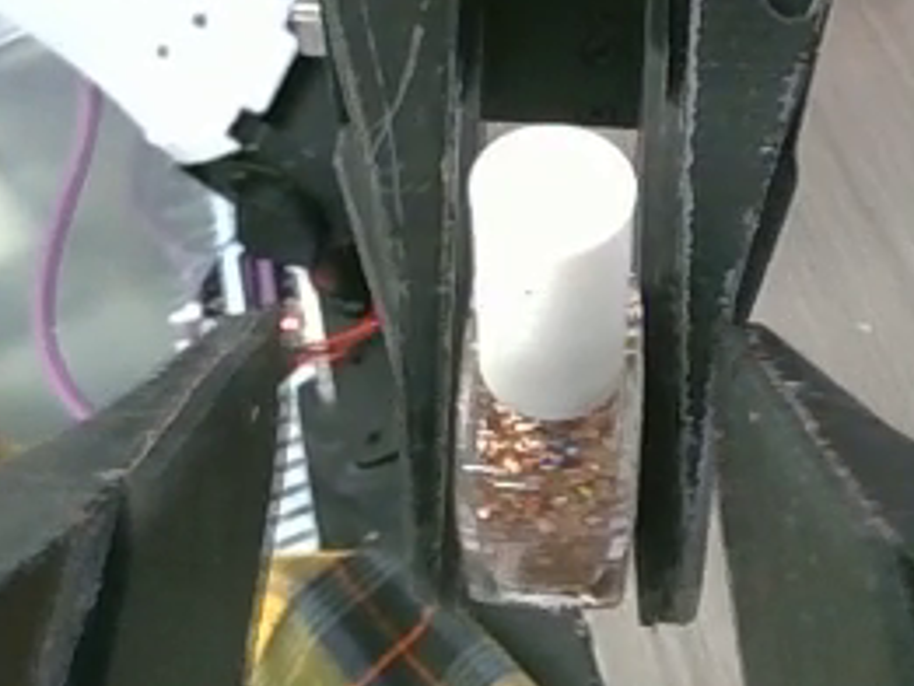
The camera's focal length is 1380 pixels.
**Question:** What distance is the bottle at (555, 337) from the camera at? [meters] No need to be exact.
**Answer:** 0.14 m

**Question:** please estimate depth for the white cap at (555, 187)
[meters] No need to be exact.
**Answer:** 0.13 m

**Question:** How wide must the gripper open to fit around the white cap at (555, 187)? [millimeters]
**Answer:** 15 mm

